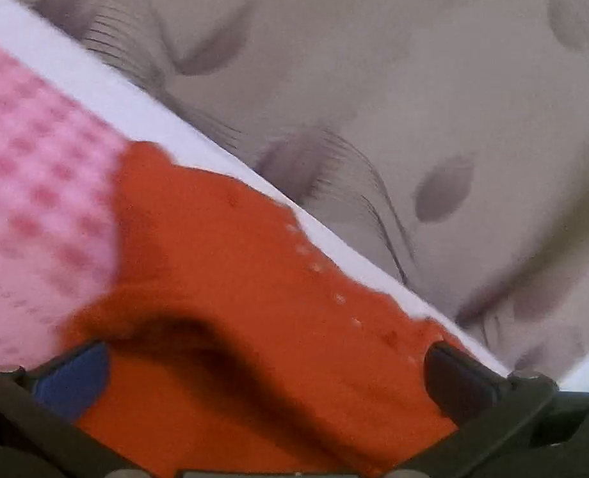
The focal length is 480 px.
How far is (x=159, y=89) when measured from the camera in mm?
378

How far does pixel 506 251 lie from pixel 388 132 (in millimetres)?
205

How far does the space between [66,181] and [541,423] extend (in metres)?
0.228

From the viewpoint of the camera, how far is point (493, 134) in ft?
1.398

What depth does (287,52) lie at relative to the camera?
14.70 inches

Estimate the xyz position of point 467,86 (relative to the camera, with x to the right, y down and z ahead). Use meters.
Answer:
(0.159, -0.138, 0.401)

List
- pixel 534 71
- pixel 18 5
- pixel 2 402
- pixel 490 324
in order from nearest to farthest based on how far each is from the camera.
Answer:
pixel 2 402
pixel 18 5
pixel 534 71
pixel 490 324

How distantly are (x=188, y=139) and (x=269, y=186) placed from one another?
0.087m

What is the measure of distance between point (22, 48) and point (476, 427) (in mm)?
347

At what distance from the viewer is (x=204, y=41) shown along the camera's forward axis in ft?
1.189

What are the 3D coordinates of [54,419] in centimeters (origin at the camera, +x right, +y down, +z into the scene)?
(-4.3, 3.3, 7.3)

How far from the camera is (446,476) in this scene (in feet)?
0.206

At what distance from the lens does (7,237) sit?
16.4 centimetres

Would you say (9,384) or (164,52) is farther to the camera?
(164,52)

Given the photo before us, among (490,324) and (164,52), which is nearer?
(164,52)

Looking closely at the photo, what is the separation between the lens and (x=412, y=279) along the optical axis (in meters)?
0.509

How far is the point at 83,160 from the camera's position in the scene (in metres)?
0.248

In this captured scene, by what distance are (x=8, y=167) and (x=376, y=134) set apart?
31.6cm

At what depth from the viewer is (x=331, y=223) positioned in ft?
1.519

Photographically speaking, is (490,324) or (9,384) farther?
(490,324)

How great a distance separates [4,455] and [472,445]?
0.075 metres

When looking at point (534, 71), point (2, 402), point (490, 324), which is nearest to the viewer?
point (2, 402)

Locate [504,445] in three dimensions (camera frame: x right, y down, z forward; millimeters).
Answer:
(36, 35, 71)
